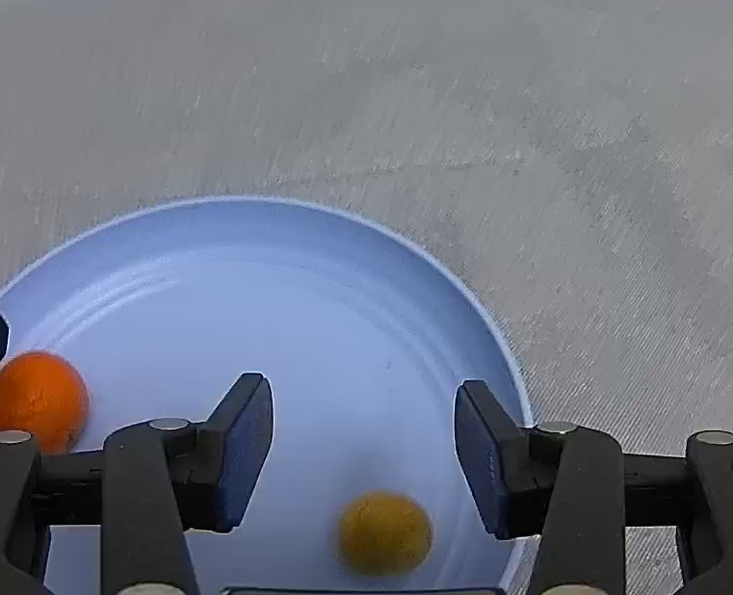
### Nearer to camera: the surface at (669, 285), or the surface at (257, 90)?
the surface at (669, 285)

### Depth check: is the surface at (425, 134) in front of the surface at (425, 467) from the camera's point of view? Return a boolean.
false

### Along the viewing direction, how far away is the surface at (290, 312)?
25.8 centimeters

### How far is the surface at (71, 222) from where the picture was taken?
30.0 centimeters

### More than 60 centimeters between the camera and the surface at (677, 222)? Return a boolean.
false

